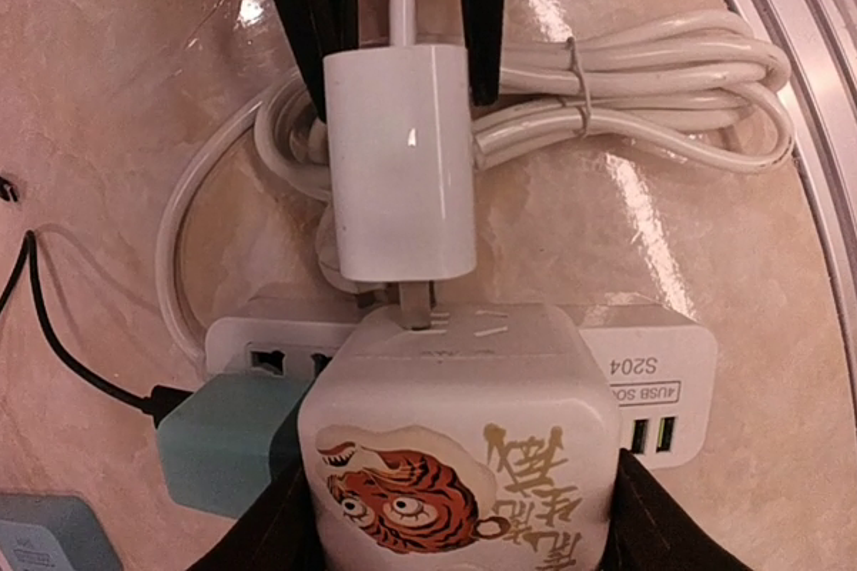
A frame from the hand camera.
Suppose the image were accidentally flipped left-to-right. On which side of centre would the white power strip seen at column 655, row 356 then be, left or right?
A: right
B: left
B: left
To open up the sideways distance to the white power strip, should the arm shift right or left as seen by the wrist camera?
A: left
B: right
A: left
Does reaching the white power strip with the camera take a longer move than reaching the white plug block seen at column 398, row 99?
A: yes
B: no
A: yes
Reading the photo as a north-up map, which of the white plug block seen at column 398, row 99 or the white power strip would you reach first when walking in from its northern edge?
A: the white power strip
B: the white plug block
B: the white plug block
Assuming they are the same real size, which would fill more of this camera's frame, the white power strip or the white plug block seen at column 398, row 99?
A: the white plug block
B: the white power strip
A: the white plug block
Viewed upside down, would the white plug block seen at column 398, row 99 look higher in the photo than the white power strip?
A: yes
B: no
B: no
